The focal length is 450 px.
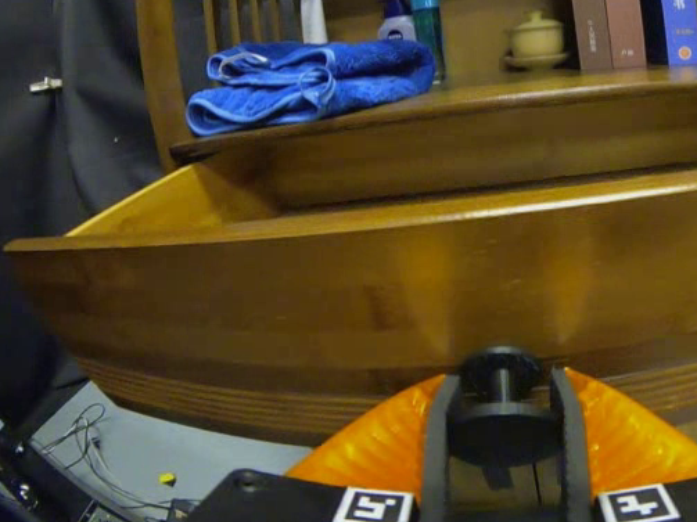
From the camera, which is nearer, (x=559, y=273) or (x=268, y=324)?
(x=559, y=273)

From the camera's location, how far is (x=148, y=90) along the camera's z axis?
336 millimetres

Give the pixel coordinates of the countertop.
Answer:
[499, 86]

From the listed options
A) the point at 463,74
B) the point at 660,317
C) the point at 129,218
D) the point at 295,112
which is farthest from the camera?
the point at 463,74

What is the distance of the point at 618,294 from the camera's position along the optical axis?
12.4 cm

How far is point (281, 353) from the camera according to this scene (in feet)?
0.576

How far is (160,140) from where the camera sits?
1.168 feet

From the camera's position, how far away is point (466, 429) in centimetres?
11.8

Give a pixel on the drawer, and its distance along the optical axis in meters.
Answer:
[513, 266], 0.129 meters

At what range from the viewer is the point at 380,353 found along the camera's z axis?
0.527 ft

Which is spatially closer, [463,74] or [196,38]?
[463,74]

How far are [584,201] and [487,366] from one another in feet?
0.226

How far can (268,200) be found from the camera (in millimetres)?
450

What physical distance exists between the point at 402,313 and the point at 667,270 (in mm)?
87

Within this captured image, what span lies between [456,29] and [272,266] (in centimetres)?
54.9

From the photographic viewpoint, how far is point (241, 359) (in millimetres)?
184

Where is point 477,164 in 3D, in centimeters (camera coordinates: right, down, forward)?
(11.0, -9.6, 37.3)

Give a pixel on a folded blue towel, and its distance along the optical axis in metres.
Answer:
(305, 79), 0.316 metres

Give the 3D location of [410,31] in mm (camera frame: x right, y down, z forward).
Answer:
(61, -330, 503)

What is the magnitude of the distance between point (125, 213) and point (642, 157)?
419 mm
